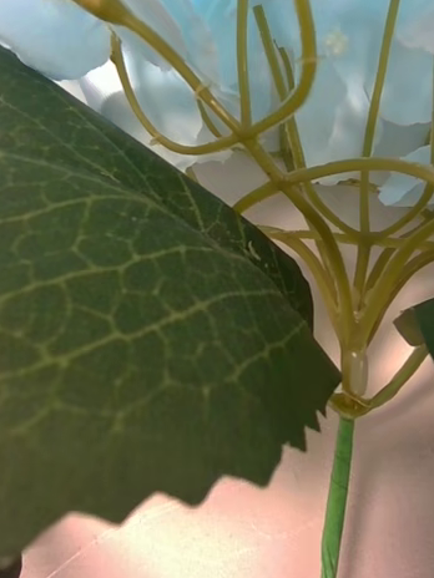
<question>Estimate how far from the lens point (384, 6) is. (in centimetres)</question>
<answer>8.7 cm</answer>
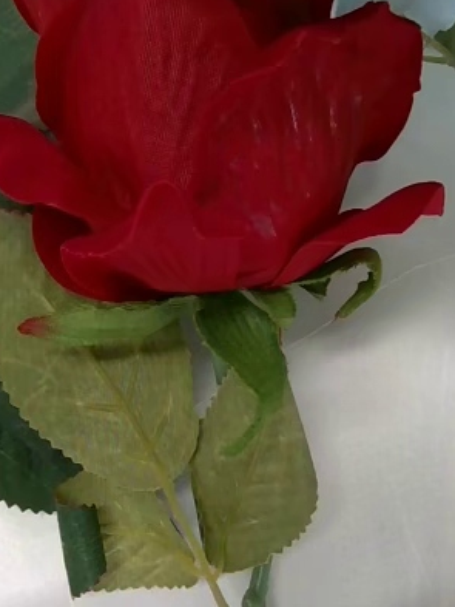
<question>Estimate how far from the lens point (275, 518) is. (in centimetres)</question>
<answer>13.4 cm</answer>
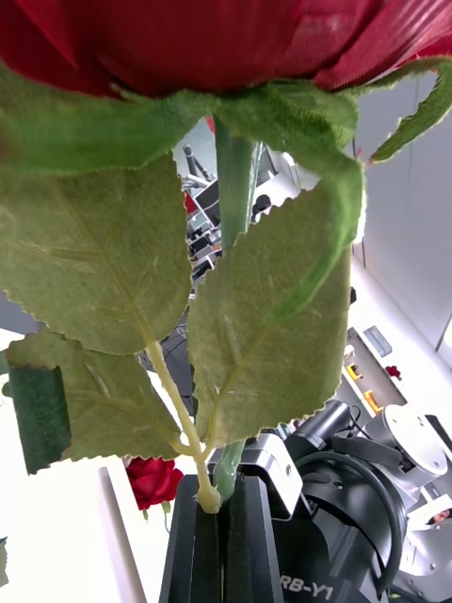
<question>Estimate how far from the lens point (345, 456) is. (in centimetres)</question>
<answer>28.3 cm</answer>
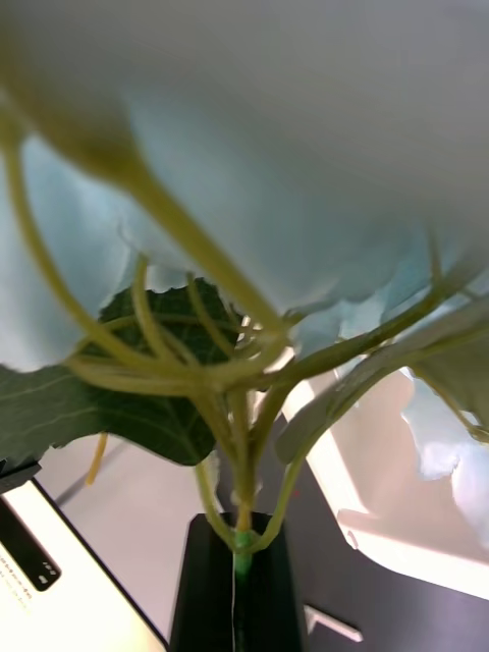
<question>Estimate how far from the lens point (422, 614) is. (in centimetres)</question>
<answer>155.0 cm</answer>
